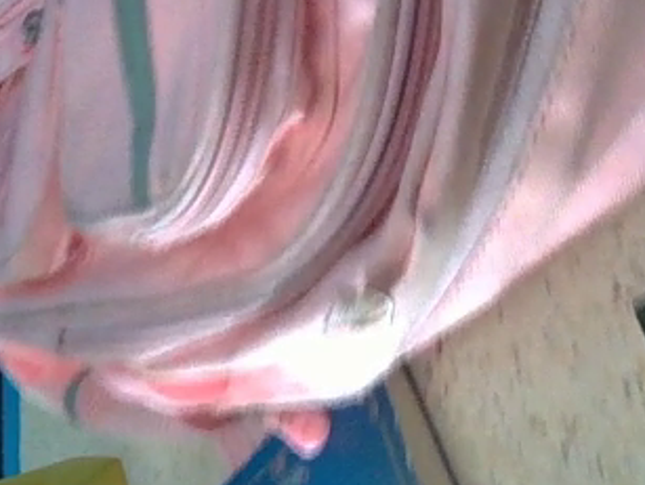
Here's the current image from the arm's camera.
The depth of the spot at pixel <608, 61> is 149 mm.
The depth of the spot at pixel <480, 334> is 231 mm.
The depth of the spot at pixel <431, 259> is 151 mm.
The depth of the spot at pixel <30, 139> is 303 mm.
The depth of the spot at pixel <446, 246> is 152 mm.
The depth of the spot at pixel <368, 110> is 155 mm.
